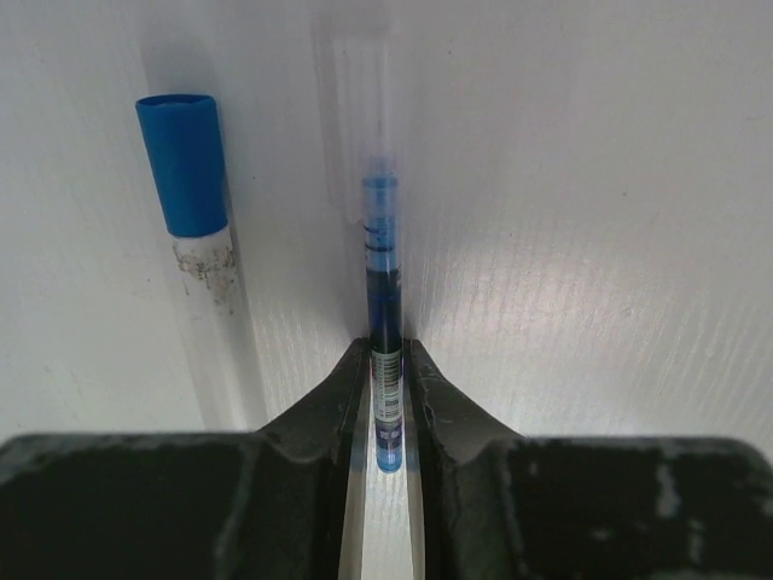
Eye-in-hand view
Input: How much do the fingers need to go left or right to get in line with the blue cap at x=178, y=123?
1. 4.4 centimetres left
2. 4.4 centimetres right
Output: 1
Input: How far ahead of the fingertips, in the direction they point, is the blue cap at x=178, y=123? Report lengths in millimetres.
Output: 12 millimetres
